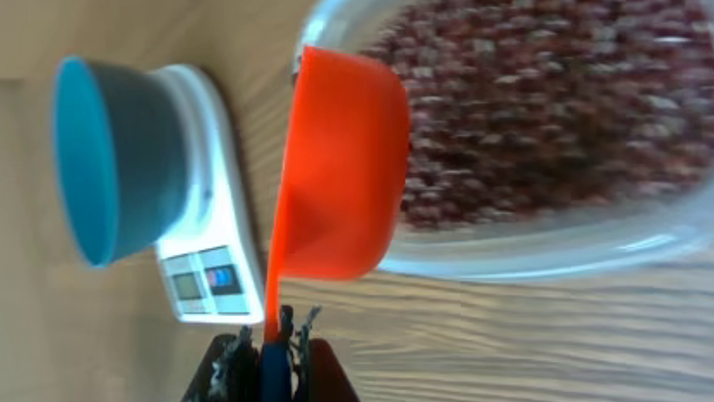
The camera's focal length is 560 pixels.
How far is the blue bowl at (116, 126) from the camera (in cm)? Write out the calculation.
True span ≈ 13.7 cm
Edge pixels: (110, 65), (131, 252)
Apparent span = √((131 - 110)² + (252 - 65)²) = 188 px
Depth = focal length × true span / apparent span = 560 × 13.7 / 188 = 40.8 cm
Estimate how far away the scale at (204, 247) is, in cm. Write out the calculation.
True span ≈ 21.4 cm
Edge pixels: (168, 66), (221, 322)
Apparent span = √((221 - 168)² + (322 - 66)²) = 261 px
Depth = focal length × true span / apparent span = 560 × 21.4 / 261 = 45.9 cm
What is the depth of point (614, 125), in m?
0.18
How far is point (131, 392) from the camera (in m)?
0.72
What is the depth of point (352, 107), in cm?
12.9
